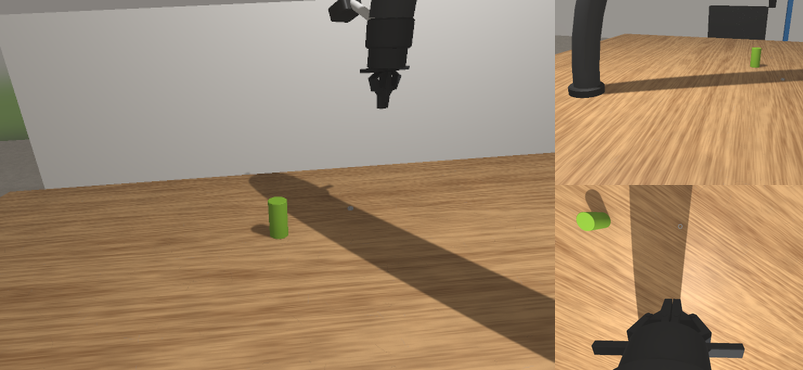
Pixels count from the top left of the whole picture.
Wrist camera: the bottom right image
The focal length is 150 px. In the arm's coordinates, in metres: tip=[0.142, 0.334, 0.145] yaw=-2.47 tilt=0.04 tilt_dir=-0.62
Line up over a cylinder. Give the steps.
Cylinder: pixel (592, 220)
Going straight down, the gripper lands at: (678, 255)
Offset right in the picture ≈ -0.155 m
Offset up in the picture ≈ 0.078 m
Picture right, in the arm's axes = (cos(yaw), sin(yaw)) = (cos(-2.47), sin(-2.47)) = (-0.783, -0.622)
Picture up, in the arm's axes = (-sin(yaw), cos(yaw)) = (0.622, -0.783)
Move = offset right · picture right + offset up · picture up = -0.155 · (-0.783, -0.622) + 0.078 · (0.622, -0.783) = (0.170, 0.035) m
Goal = tip + move = (0.142, 0.334) + (0.170, 0.035) = (0.312, 0.369) m
Distance to move = √(0.170² + 0.035²) = 0.174 m
Lined up to begin with (within 0.02 m)? 0.174 ≥ 0.02, so no
